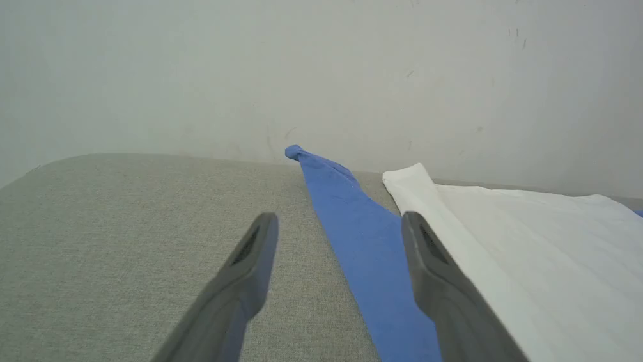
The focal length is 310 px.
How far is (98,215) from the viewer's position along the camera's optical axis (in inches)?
12.35

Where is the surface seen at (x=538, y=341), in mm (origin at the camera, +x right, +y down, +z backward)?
(147, 110, -198)

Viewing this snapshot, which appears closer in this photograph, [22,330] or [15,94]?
[22,330]

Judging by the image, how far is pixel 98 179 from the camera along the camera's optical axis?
0.376m

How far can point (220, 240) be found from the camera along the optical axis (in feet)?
0.932

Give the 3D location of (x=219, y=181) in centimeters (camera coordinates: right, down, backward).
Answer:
(-12.0, 0.1, -38.3)

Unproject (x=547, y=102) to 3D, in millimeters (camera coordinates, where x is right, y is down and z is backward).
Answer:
(411, -144, -528)

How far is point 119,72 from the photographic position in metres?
0.533

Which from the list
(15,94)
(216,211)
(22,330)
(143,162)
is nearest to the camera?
(22,330)

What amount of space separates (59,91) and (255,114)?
0.327m

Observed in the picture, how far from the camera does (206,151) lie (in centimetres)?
61.4

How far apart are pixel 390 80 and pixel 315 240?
0.343m

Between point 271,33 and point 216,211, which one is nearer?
point 216,211

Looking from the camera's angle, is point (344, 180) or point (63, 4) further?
point (63, 4)

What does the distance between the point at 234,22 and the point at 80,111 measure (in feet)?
1.063

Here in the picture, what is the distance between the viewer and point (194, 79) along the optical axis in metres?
0.536

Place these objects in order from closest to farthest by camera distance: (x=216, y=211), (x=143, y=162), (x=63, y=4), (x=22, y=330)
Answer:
(x=22, y=330) < (x=216, y=211) < (x=143, y=162) < (x=63, y=4)

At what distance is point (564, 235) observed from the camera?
307mm

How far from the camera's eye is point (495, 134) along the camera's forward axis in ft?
1.864

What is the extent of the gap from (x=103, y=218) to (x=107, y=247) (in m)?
0.047

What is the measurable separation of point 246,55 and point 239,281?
19.68 inches

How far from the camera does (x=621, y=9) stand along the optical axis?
1.413ft

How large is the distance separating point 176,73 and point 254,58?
0.438ft
